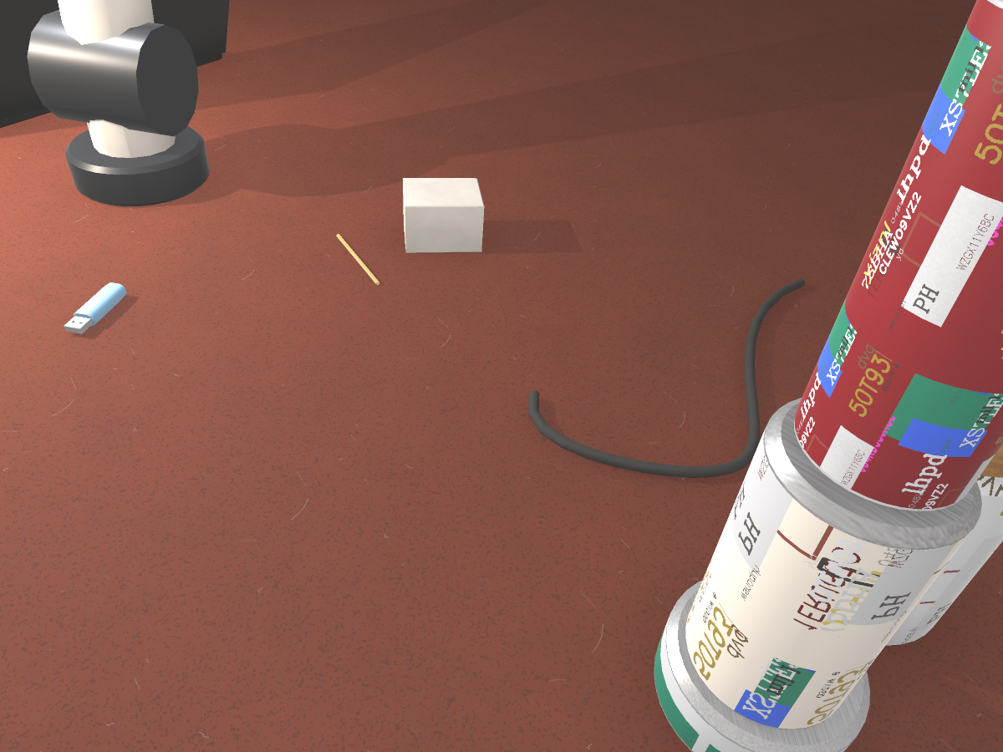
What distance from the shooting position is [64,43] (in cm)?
57.5

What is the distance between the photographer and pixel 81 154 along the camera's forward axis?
626 mm

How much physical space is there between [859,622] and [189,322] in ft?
1.475

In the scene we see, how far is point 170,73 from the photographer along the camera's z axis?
607 millimetres

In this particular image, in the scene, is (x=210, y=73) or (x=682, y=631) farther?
(x=210, y=73)

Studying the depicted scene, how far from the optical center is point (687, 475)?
1.418 ft

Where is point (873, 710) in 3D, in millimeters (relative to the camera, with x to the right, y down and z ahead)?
(168, 151, 334)

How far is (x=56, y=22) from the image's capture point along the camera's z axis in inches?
22.93

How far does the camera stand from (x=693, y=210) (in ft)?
2.298

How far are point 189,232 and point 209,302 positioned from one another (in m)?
0.106

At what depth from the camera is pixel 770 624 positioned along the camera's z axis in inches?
9.97

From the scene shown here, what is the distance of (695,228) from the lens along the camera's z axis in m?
0.673

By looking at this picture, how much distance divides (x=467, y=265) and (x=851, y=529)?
427mm

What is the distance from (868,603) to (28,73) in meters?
0.842

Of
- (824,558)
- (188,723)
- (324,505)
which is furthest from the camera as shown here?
(324,505)

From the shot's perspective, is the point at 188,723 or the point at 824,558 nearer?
the point at 824,558

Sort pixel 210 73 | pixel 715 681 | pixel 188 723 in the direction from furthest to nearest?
1. pixel 210 73
2. pixel 188 723
3. pixel 715 681

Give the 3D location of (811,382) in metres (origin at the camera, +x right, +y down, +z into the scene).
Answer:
(0.095, 0.002, 0.227)

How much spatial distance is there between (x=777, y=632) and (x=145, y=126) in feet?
1.945

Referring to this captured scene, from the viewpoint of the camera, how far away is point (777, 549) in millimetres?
237

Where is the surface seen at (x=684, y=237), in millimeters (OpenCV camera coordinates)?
(163, -123, 658)

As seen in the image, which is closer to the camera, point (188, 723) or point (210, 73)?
point (188, 723)

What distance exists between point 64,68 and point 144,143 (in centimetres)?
7.6
